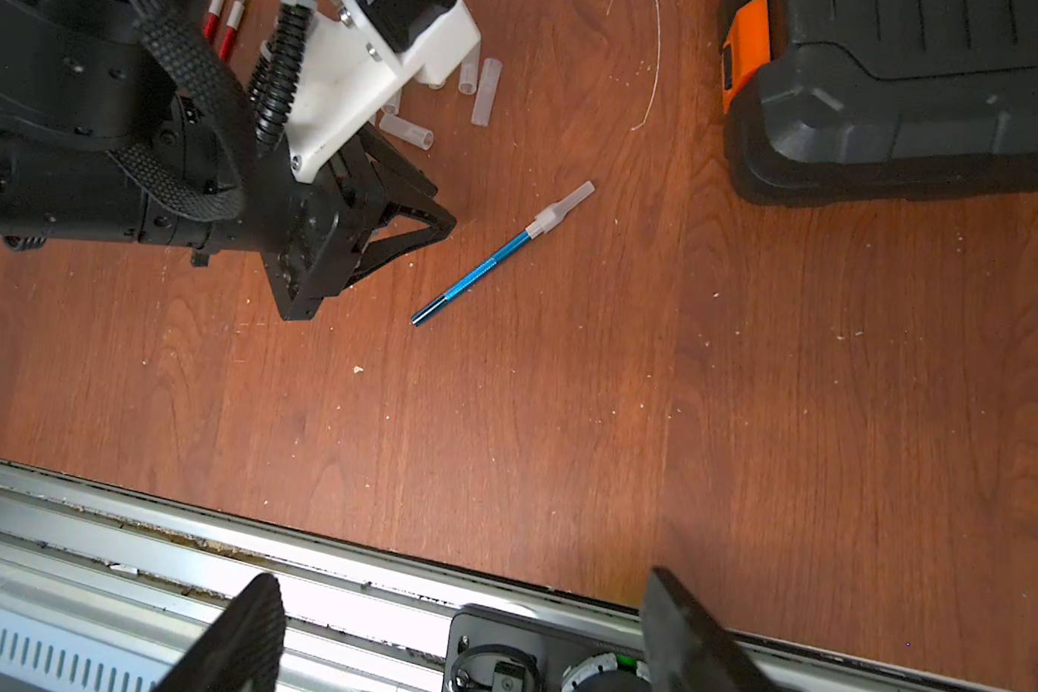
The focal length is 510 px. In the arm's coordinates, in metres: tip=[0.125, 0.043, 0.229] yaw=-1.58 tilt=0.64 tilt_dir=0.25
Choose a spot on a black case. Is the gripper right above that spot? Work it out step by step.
Black case: pixel (993, 7)
Going straight down, the gripper lands at: (535, 460)
Gap right in the image ≈ 0.208 m
Gap up in the image ≈ 0.197 m
Image right, in the arm's axes = (cos(yaw), sin(yaw)) = (cos(-1.58), sin(-1.58)) = (-0.009, -1.000)
Image up, in the arm's axes = (-sin(yaw), cos(yaw)) = (1.000, -0.009)
Move = gap right × image right + gap up × image up = 0.208 × (-0.009, -1.000) + 0.197 × (1.000, -0.009) = (0.195, -0.210) m
Target = tip + move = (0.125, 0.043) + (0.195, -0.210) = (0.320, -0.167) m
Length of the move = √(0.195² + (-0.210)²) = 0.287 m
Lined up (within 0.02 m)? 0.287 ≥ 0.02, so no
